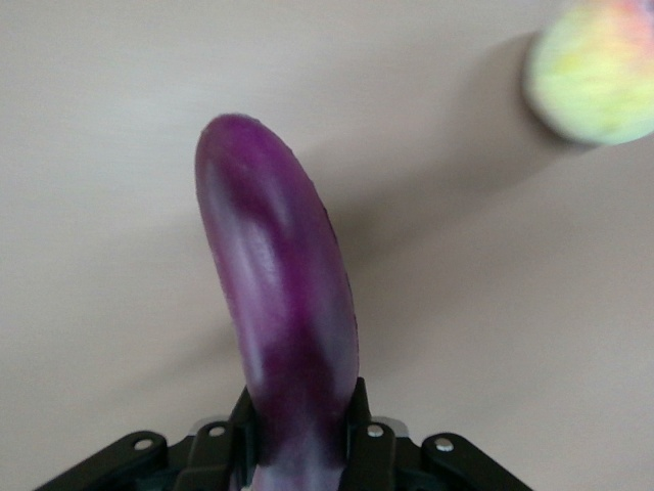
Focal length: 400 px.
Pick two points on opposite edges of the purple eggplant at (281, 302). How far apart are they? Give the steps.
Physical size ≈ 3.6 cm
Edges: (230, 312), (349, 289)
Apparent size = sqrt((349 - 230)^2 + (312 - 289)^2) = 121 px
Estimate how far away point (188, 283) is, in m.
0.24
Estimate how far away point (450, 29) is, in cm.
22.9
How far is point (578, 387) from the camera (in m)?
0.29
